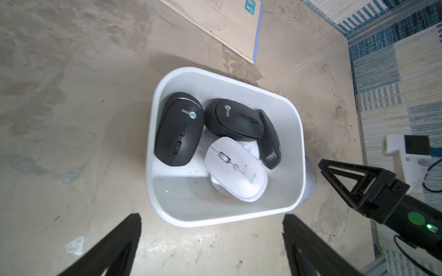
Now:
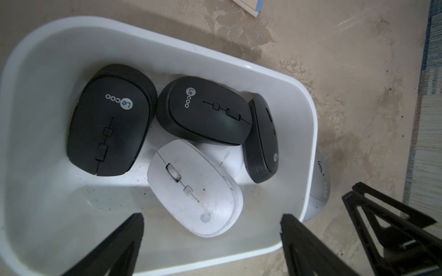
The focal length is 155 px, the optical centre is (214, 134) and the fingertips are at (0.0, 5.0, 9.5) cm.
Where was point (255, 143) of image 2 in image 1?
[267, 139]
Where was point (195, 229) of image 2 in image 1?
[242, 194]
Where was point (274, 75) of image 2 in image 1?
[274, 96]
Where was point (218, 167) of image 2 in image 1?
[250, 153]
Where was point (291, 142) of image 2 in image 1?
[287, 139]
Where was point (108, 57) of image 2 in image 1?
[182, 88]
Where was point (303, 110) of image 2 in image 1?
[291, 117]
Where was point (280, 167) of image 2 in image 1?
[283, 157]
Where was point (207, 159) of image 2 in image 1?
[243, 147]
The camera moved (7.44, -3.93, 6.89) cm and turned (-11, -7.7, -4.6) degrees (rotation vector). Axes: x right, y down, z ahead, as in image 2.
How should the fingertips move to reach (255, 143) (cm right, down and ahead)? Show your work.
Same point in image 1: (267, 139)
Lens distortion: small
Without the rotation = (267, 139) rotated by (11, 7.7, 4.6) degrees = (293, 114)
Disparity in x = 293 - 255 = 38 px
Pixels from centre = 293 - 214 = 79 px
Depth = (focal length * move right - pixels from centre * move ahead) / disparity = (155 * 7.44 - 79 * 6.89) / 38 = (1153.2 - 544.31) / 38 = 608.89 / 38 = 16.0 cm
Right of the camera = (x - centre x) * depth / focal length = (255 - 214) * 16.0 / 155 = 4.2 cm
Down from the camera = (y - centre y) * depth / focal length = (143 - 134) * 16.0 / 155 = 0.9 cm
From the fingertips = (right, down, depth) - fingertips = (4.2, 0.9, 16.0) - (0.0, 5.0, 9.5) = (4.2, -4.1, 6.5) cm
Between the fingers? no
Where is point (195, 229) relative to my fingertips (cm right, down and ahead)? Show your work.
Same point in image 1: (242, 194)
Lens distortion: small
Without the rotation = (242, 194) rotated by (11, 7.7, 4.6) degrees = (258, 166)
Disparity in x = 258 - 195 = 63 px
Pixels from centre = 258 - 214 = 44 px
Depth = (focal length * move right - pixels from centre * move ahead) / disparity = (155 * 7.44 - 44 * 6.89) / 63 = (1153.2 - 303.16) / 63 = 850.04 / 63 = 13.5 cm
Right of the camera: about -1.7 cm
Down from the camera: about 7.9 cm
From the fingertips = (right, down, depth) - fingertips = (-1.7, 7.9, 13.5) - (0.0, 5.0, 9.5) = (-1.7, 2.9, 4.0) cm
Between the fingers? no
